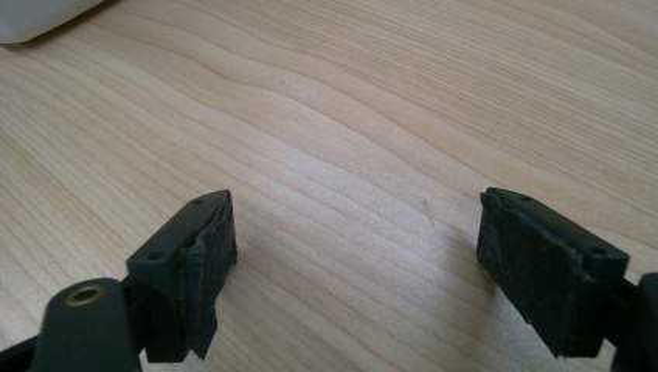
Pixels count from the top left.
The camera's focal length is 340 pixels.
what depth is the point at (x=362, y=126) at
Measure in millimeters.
130 mm

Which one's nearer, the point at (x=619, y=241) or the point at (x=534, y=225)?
the point at (x=534, y=225)

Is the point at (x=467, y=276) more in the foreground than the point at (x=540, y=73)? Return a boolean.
true

